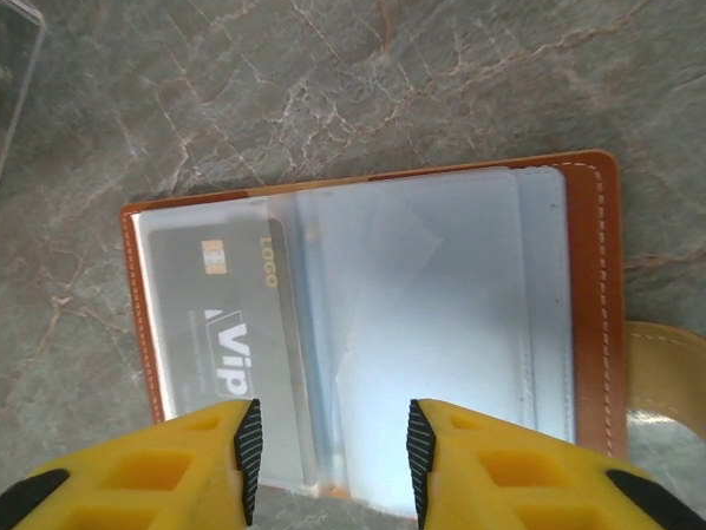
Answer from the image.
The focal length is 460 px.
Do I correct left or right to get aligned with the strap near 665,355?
right
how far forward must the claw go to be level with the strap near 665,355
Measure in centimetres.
1.4 centimetres
